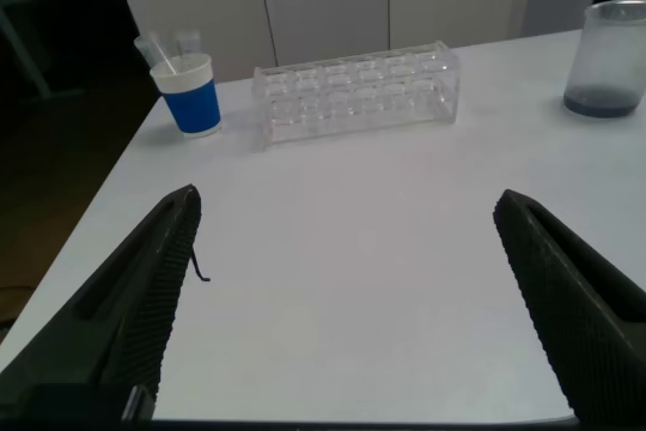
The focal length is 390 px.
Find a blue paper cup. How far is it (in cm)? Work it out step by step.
Location: (187, 89)
Opposite edges: (178, 57), (198, 136)
Apparent span = √((198 − 178)² + (136 − 57)²) = 81 px
Real span ≈ 10.2 cm
Depth = focal length × real span ÷ apparent span = 390 × 10.2 ÷ 81 = 49.1 cm
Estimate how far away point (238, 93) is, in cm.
61.9
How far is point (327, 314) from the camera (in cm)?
29.0
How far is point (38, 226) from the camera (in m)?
1.78
